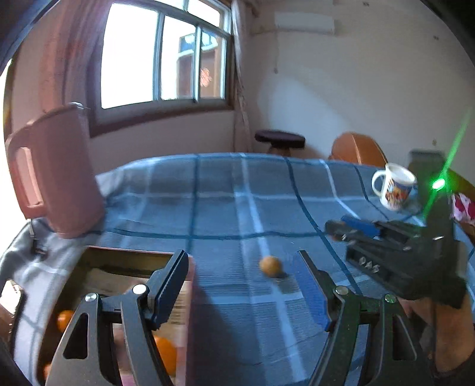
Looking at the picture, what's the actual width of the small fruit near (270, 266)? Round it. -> Approx. 3 centimeters.
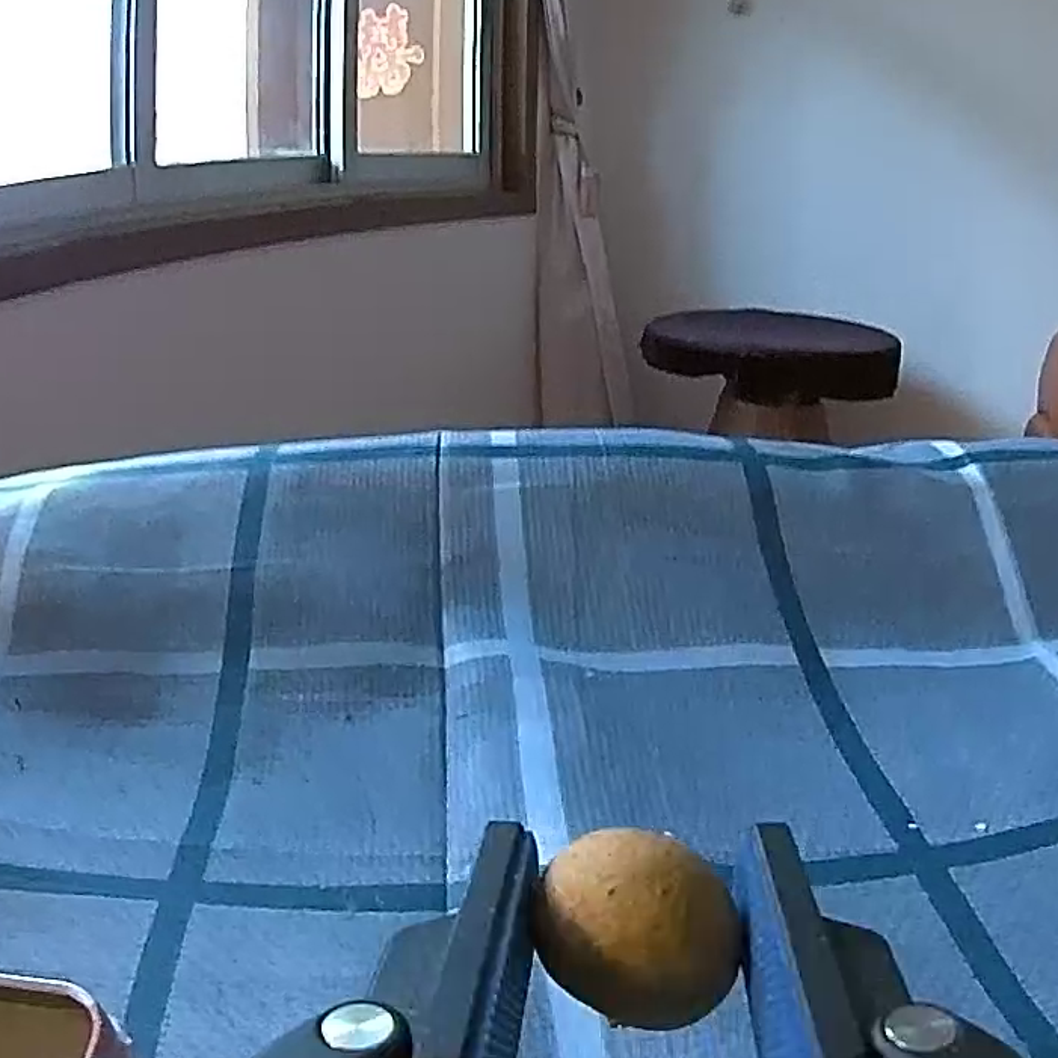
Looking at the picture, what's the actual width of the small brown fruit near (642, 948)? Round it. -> Approx. 3 centimeters.
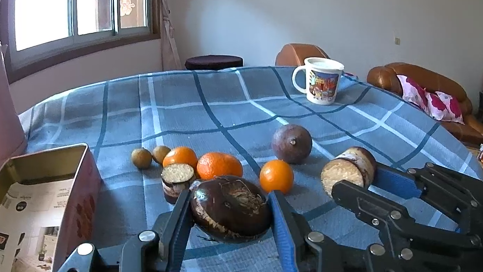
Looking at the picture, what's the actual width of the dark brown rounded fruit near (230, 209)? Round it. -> Approx. 4 centimeters.
